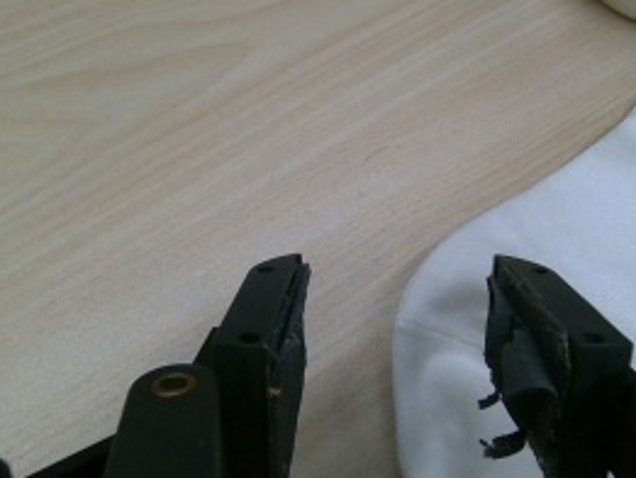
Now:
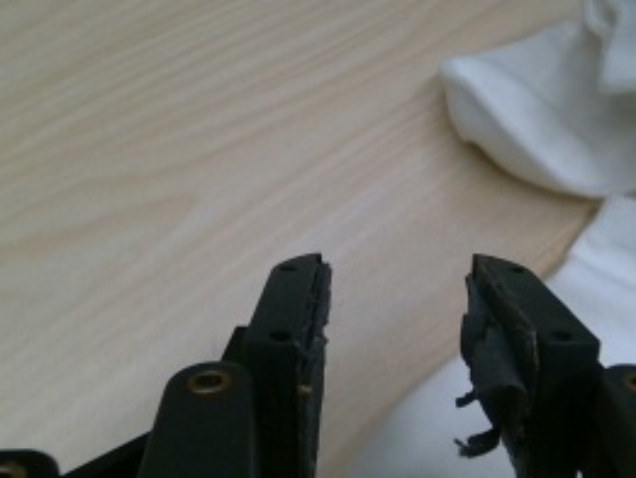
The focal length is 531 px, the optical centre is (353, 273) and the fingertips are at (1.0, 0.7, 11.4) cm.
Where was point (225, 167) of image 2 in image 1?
[281, 20]
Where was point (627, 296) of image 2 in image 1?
out of view
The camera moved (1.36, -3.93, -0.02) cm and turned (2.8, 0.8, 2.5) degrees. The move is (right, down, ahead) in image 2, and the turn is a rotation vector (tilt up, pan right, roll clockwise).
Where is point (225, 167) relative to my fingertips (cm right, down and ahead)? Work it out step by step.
Same point in image 1: (281, 20)
Lens distortion: small
Corrected for the turn = (281, 20) rotated by (-2.8, -0.8, -2.5) degrees = (265, 54)
Disparity in y = 54 - 167 = -113 px
Pixels from centre = 54 - 273 = -219 px
Depth = (focal length × move down - pixels from centre × move ahead) / disparity = (531 × (-3.93) - (-219) × (-0.02)) / (-113) = (-2086.83 - 4.38) / (-113) = -2091.21 / (-113) = 18.5 cm
Right of the camera = (x - centre x) × depth / focal length = (225 - 353) × 18.5 / 531 = -4.5 cm
Down from the camera = (y - centre y) × depth / focal length = (167 - 273) × 18.5 / 531 = -3.7 cm
From the fingertips = (right, down, depth) - fingertips = (-4.5, -3.7, 18.5) - (1.0, 0.7, 11.4) = (-5.5, -4.4, 7.1) cm
Would closing now pinch that exact spot? no
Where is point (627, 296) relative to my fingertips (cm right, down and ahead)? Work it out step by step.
Same point in image 1: out of view, so can't triangulate
Estimated depth ≈ 15.9 cm
Right of the camera = (x - centre x) × depth / focal length = (627 - 353) × 15.9 / 531 = 8.2 cm
Down from the camera = (y - centre y) × depth / focal length = (296 - 273) × 15.9 / 531 = 0.7 cm
From the fingertips = (right, down, depth) - fingertips = (8.2, 0.7, 15.9) - (1.0, 0.7, 11.4) = (7.2, 0.0, 4.5) cm
Would closing now pinch that exact spot? no
